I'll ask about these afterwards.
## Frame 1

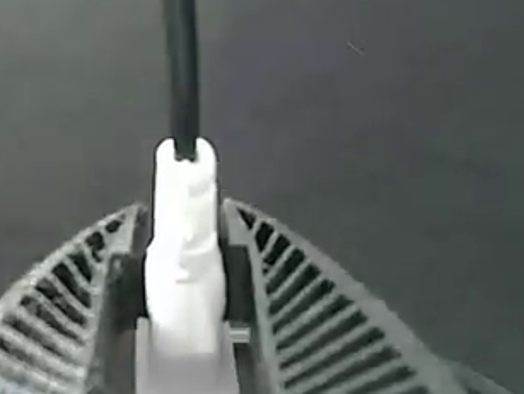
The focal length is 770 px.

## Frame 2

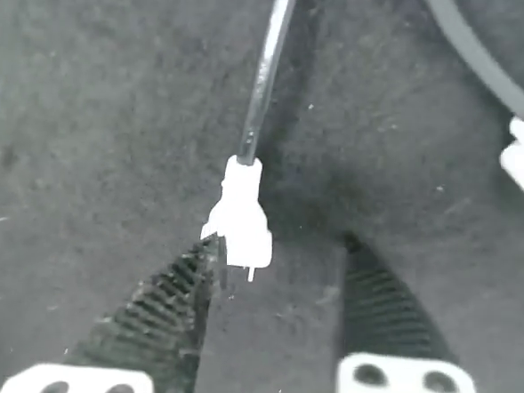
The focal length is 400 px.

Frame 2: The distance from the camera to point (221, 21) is 10.7 cm.
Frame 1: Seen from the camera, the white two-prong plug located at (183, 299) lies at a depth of 11.9 cm.
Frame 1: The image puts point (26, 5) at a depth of 37.0 cm.
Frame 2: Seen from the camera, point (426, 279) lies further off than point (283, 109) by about 3.6 cm.
